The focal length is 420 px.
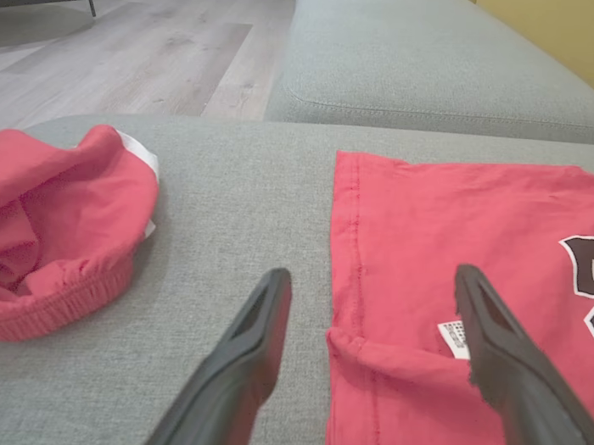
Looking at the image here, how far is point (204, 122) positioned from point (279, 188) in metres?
0.159

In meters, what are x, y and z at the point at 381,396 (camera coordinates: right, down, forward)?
(0.034, 0.072, 0.164)

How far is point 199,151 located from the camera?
0.361m

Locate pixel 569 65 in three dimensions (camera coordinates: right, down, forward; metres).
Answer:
(0.564, -0.332, 0.789)

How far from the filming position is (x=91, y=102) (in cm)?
139.1

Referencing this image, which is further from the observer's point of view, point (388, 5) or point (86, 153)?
point (388, 5)

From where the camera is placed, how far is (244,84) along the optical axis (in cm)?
157.9

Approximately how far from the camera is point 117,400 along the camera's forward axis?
0.600 feet

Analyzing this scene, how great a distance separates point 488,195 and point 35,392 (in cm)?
28.4

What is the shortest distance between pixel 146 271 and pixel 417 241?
0.155 metres

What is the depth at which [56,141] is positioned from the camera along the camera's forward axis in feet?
1.282

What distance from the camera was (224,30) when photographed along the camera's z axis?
215.2 centimetres

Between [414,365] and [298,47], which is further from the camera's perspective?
[298,47]

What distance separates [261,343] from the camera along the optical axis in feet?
0.273

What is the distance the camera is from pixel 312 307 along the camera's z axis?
0.709ft

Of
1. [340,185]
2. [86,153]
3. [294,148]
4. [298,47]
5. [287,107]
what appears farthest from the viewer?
[298,47]

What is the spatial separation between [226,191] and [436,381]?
19.8 cm

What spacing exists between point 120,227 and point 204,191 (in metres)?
0.081

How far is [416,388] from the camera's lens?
0.540 feet

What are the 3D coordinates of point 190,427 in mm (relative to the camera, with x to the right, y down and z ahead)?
(-16, 32, 65)

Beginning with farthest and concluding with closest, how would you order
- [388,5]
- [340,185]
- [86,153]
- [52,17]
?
[52,17]
[388,5]
[340,185]
[86,153]

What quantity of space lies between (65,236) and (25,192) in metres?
0.029

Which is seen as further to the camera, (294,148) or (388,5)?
(388,5)
